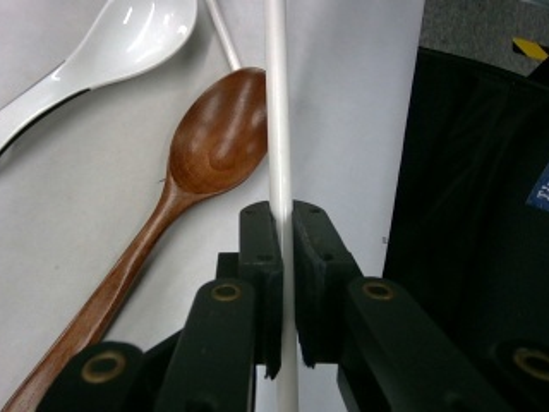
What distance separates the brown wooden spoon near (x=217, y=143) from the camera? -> about 16cm
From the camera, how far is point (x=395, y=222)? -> about 23cm
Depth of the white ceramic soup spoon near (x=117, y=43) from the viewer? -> about 17cm
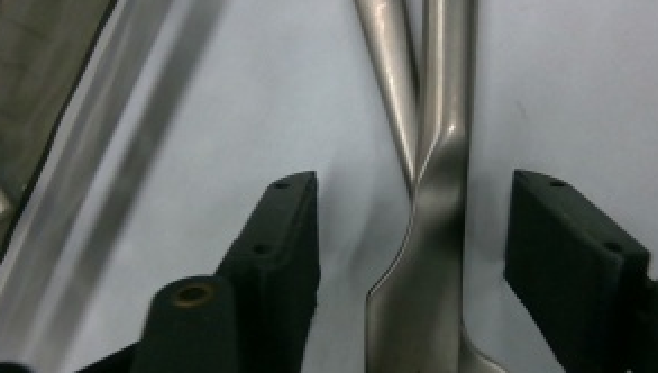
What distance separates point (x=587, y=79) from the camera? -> about 10cm
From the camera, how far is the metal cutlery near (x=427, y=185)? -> about 10cm
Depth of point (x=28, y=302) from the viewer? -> about 13cm
